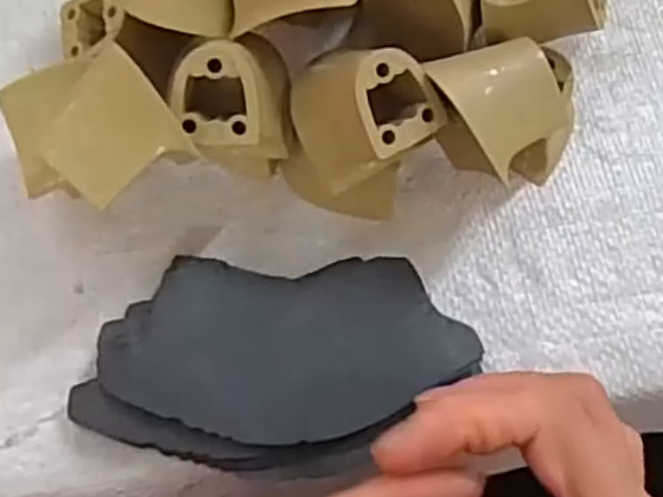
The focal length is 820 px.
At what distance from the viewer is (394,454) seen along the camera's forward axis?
0.222 meters

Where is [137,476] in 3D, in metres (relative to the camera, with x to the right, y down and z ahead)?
(-0.065, 0.075, 0.292)

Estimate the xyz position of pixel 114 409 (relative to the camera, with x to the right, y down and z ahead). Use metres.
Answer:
(-0.071, 0.051, 0.282)

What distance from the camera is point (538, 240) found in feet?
1.028

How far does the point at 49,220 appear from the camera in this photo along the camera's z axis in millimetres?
308

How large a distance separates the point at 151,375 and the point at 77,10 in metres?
0.135

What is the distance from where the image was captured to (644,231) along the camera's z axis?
31.6 cm

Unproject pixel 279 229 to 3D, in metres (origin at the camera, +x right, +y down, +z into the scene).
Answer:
(-0.019, -0.009, 0.313)

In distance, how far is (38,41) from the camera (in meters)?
0.329

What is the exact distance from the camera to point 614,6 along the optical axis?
13.35 inches

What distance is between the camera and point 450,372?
0.943 ft

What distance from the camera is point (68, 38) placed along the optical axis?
295 mm

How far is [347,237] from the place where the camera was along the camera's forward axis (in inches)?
12.23
